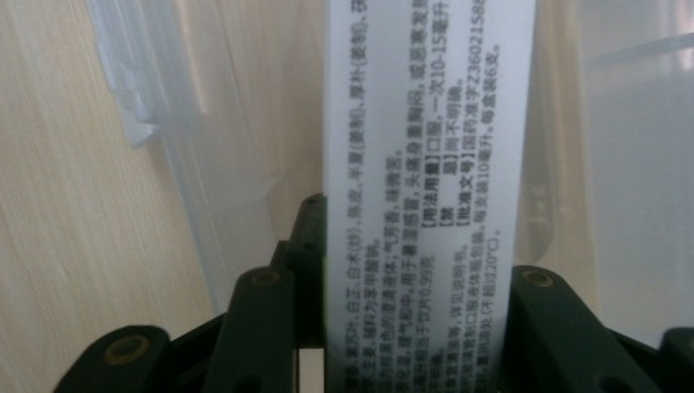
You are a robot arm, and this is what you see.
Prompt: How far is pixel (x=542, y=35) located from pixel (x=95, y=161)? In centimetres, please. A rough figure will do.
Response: 27 centimetres or so.

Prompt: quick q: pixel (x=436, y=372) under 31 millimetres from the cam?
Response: No

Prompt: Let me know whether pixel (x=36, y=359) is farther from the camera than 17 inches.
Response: No

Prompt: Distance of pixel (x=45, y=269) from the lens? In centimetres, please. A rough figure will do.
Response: 21 centimetres or so.

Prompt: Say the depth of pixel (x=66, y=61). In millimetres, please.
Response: Depth: 192 millimetres.

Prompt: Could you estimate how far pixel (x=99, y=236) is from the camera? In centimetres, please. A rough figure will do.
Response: The depth is 21 centimetres.

